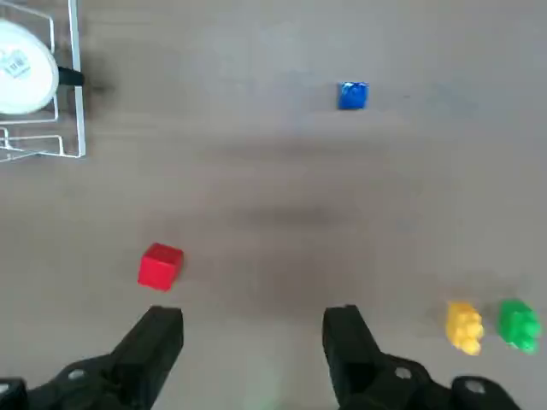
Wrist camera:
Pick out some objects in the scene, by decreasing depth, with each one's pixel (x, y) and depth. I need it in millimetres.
1. red cube: [161, 265]; 480 mm
2. white wire rack: [58, 130]; 472 mm
3. blue cube: [352, 96]; 414 mm

